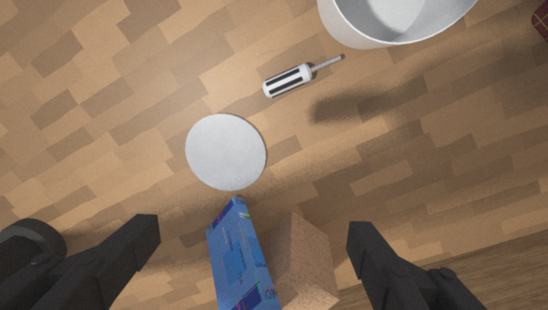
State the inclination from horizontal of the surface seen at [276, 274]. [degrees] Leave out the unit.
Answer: 90
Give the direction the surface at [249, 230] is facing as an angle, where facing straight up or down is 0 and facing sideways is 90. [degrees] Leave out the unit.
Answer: 90
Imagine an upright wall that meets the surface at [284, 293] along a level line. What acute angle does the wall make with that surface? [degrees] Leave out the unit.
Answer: 90
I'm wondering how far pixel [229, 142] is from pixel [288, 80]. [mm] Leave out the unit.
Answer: 103
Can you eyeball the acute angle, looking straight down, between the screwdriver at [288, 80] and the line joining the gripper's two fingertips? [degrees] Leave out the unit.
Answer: 25
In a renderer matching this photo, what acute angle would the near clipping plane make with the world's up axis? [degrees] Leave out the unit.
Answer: 69
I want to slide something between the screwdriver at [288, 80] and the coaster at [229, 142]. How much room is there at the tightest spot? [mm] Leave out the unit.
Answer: 40
